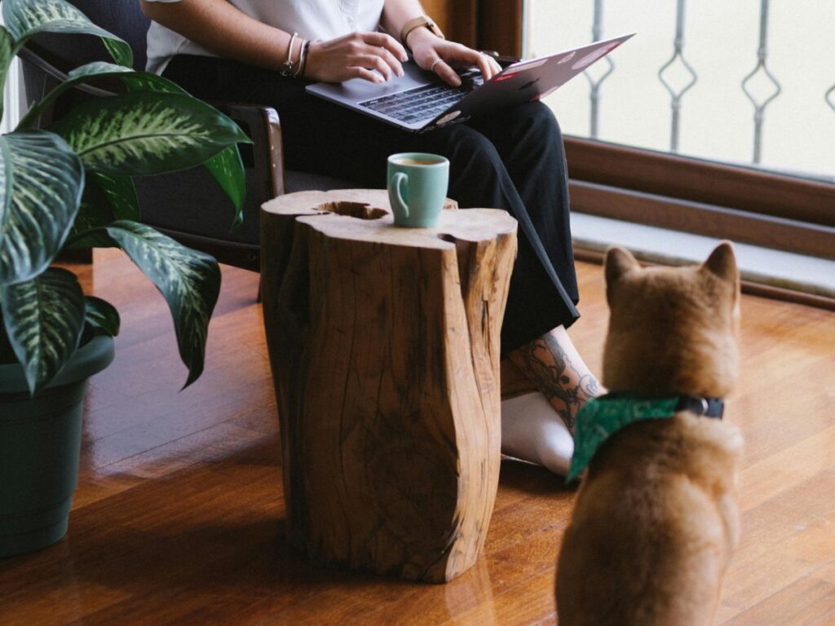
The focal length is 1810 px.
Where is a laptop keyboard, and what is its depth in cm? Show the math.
Position in the image: (423, 99)
Endpoints: (360, 105), (483, 82)
Apparent span = sqrt((483 - 360)**2 + (105 - 82)**2) = 125 px
Actual span ~ 18.4 cm
Distance from the camera = focal length * actual span / apparent span = 1810 * 18.4 / 125 = 266.4 cm
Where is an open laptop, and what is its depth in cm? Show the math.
Position in the image: (467, 98)
Endpoints: (307, 90), (633, 33)
Apparent span = sqrt((633 - 307)**2 + (90 - 33)**2) = 331 px
Actual span ~ 48.1 cm
Distance from the camera = focal length * actual span / apparent span = 1810 * 48.1 / 331 = 263.0 cm
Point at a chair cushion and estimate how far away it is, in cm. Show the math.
Position in the image: (211, 204)
Endpoints: (141, 206), (355, 186)
Apparent span = sqrt((355 - 141)**2 + (206 - 186)**2) = 215 px
Actual span ~ 32.5 cm
Distance from the camera = focal length * actual span / apparent span = 1810 * 32.5 / 215 = 273.6 cm
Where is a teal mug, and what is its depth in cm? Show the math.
Position in the image: (417, 187)
Endpoints: (415, 227), (419, 152)
Apparent span = sqrt((419 - 415)**2 + (227 - 152)**2) = 75 px
Actual span ~ 9.4 cm
Distance from the camera = focal length * actual span / apparent span = 1810 * 9.4 / 75 = 226.9 cm
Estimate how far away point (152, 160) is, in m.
2.238
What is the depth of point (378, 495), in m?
2.299
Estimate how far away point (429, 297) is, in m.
2.210
